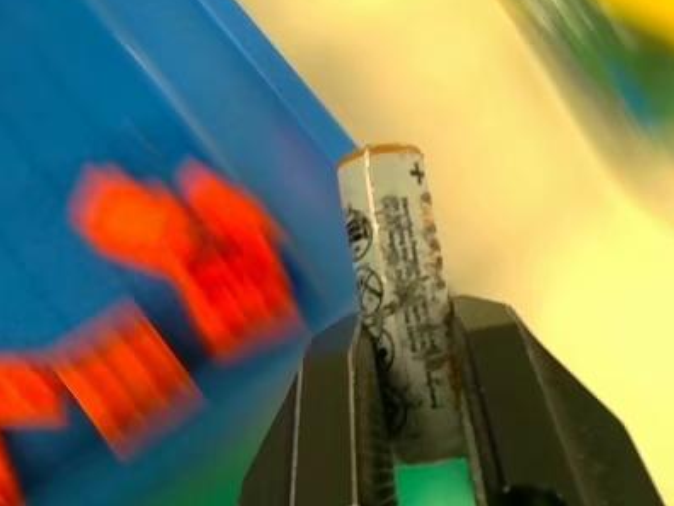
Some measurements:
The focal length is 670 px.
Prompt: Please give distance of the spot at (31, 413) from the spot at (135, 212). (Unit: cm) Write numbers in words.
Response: seven centimetres

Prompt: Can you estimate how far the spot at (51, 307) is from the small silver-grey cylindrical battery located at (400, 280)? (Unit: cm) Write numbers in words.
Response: fifteen centimetres

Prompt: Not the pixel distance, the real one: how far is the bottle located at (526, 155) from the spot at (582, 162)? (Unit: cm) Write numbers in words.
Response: no bottle visible

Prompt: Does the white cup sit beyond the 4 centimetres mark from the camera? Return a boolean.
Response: not in the image

